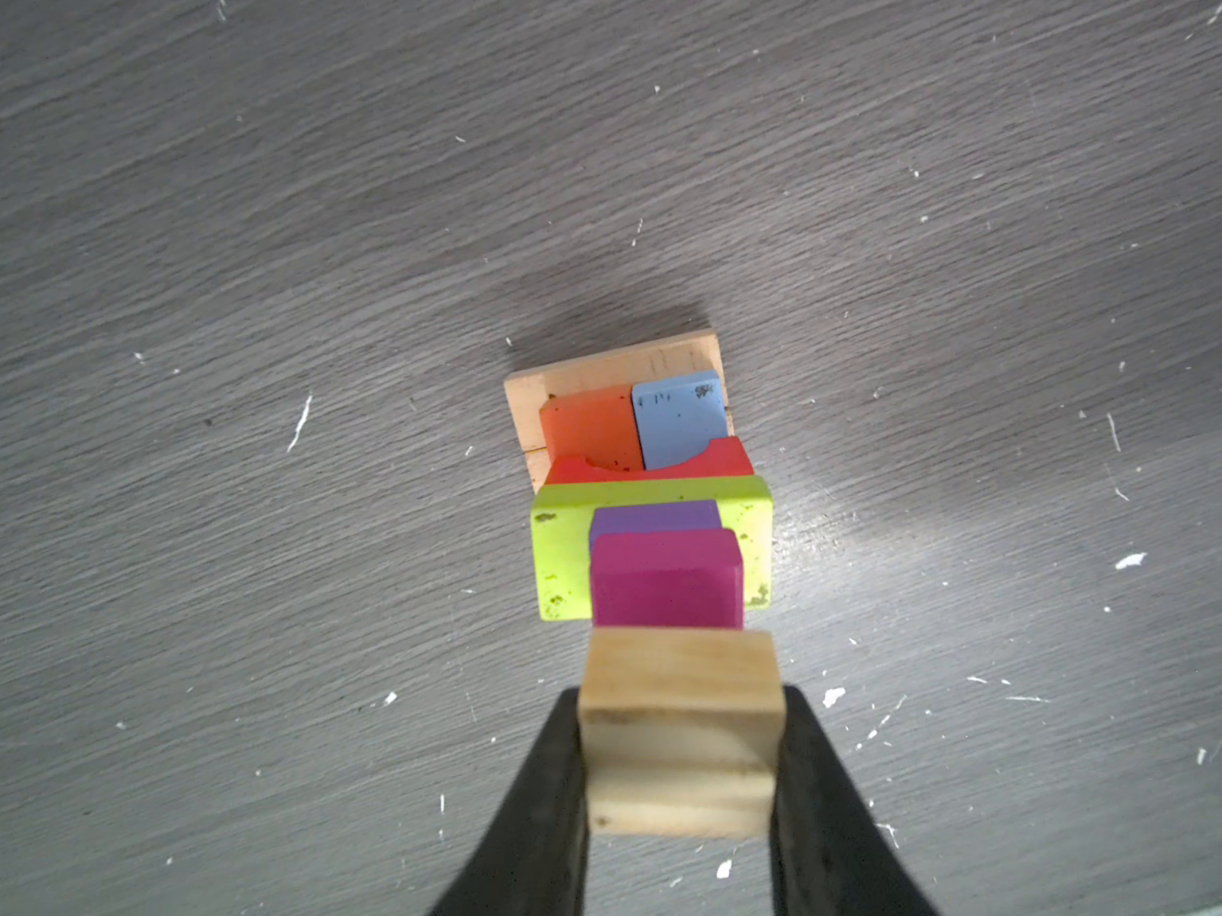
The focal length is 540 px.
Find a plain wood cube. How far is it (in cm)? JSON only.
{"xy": [681, 699], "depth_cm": 7.8}
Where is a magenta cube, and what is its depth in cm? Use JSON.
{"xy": [665, 575], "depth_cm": 10.5}
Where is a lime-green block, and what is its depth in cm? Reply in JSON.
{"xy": [564, 506], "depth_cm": 13.1}
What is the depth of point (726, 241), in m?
0.19
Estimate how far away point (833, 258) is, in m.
0.19
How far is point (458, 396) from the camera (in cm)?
19.8
